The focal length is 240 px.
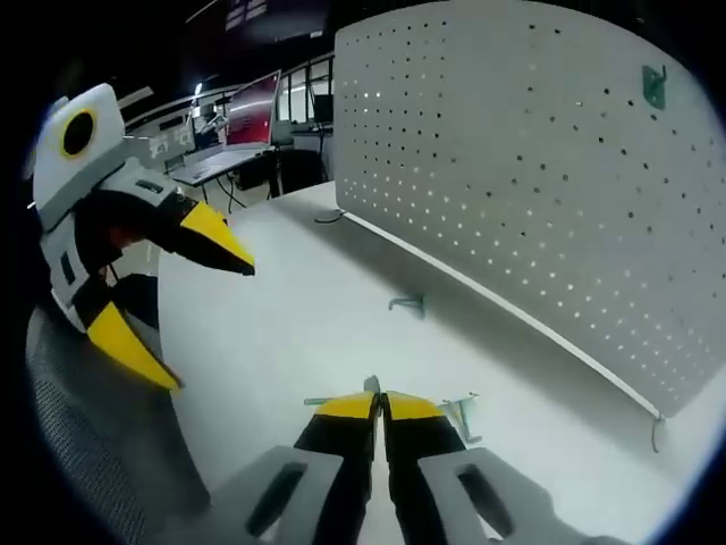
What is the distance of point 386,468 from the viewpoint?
0.462 ft

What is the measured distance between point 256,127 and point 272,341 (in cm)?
65.2

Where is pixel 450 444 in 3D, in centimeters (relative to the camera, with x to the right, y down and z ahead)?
(2.3, 5.2, 5.9)

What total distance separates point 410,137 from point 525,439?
1.185 feet

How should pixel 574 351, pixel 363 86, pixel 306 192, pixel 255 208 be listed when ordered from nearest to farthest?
pixel 574 351
pixel 363 86
pixel 255 208
pixel 306 192

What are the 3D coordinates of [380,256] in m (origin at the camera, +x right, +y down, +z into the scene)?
(0.006, -0.033, 0.353)

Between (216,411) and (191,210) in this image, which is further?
(216,411)

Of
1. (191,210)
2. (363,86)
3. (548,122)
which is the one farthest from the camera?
(363,86)

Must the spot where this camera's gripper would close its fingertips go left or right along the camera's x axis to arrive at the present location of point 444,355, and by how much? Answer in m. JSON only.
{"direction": "right", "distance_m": 0.056}

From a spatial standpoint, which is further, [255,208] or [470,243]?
[255,208]

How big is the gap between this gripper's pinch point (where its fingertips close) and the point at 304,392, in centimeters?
10.8

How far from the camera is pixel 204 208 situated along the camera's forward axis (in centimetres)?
9.9

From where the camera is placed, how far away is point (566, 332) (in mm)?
216

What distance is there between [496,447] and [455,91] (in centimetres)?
35.3

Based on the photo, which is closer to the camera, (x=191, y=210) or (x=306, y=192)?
(x=191, y=210)

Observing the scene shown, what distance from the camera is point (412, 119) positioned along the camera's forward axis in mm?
254

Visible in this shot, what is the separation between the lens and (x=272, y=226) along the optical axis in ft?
1.40

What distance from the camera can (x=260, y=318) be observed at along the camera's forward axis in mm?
252

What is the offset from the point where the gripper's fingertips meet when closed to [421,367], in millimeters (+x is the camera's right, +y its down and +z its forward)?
(31, 29, 87)

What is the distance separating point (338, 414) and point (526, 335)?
254 mm

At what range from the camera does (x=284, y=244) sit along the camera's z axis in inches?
14.79

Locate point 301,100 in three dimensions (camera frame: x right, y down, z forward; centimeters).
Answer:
(-163.1, -383.9, 393.6)

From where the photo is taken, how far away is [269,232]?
40.9cm

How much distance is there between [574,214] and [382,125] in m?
0.27

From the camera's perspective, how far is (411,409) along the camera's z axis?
0.280ft

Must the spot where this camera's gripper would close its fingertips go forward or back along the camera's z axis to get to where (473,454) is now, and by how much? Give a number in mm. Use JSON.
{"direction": "back", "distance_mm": 76}

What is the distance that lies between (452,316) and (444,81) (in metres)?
0.28
